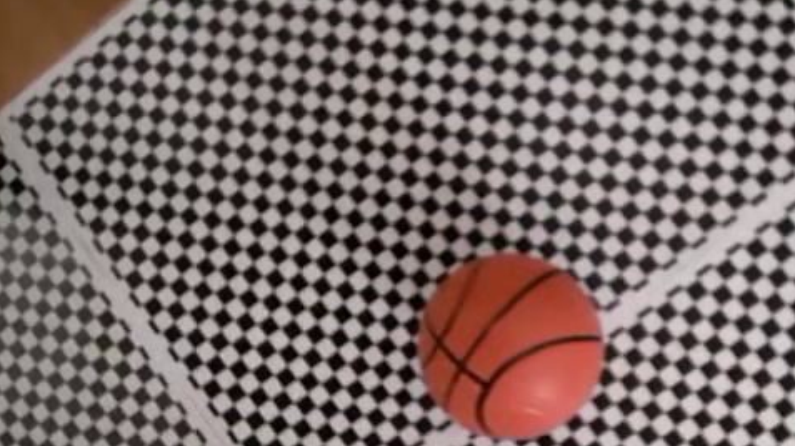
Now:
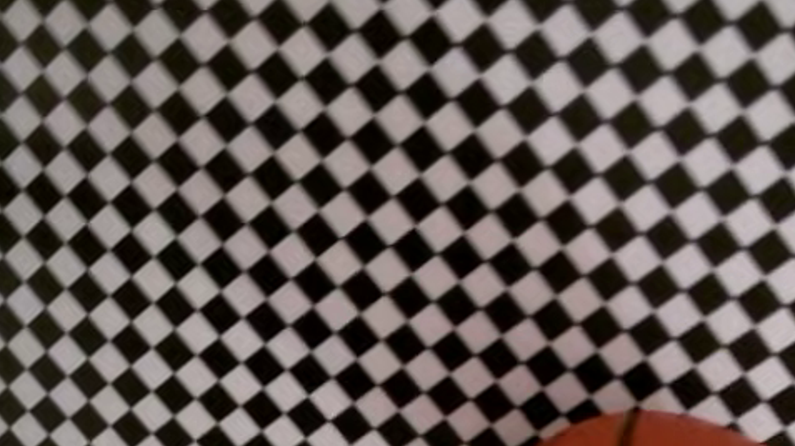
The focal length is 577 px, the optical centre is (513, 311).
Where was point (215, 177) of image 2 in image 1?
[291, 136]
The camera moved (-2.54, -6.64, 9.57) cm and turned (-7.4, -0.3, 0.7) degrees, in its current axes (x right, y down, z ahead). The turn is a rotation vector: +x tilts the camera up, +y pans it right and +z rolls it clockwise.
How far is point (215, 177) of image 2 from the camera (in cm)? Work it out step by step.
Match in image 1: (291, 136)
Lens distortion: small
Without the rotation = (291, 136) rotated by (7.4, 0.3, -0.7) degrees = (281, 54)
Shift in y = 54 − 177 = -123 px
Pixels from centre = 54 − 311 = -257 px
Depth = (focal length × move down − pixels from centre × move ahead) ÷ shift = (577 × (-6.64) − (-257) × 9.57) ÷ (-123) = (-3831.28 − (-2459.49)) ÷ (-123) = -1371.79 ÷ (-123) = 11.2 cm
